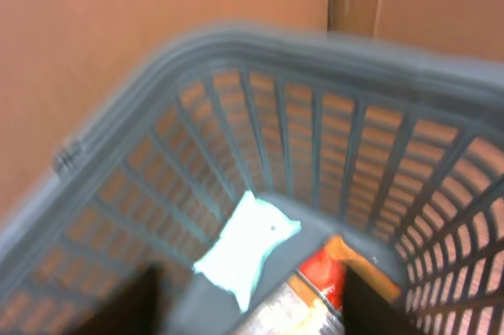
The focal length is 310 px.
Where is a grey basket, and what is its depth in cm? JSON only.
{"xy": [386, 132], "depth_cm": 23.0}
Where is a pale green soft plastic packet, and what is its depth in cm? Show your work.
Location: (259, 227)
Edges: (220, 287), (273, 206)
Apparent size = √((273 - 220)² + (287 - 206)²) = 97 px
True size ≈ 12.9 cm
Depth = focal length × true size / apparent size = 310 × 12.9 / 97 = 41.2 cm
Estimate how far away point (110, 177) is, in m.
0.240
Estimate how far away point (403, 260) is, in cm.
34.3
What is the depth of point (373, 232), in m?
0.362
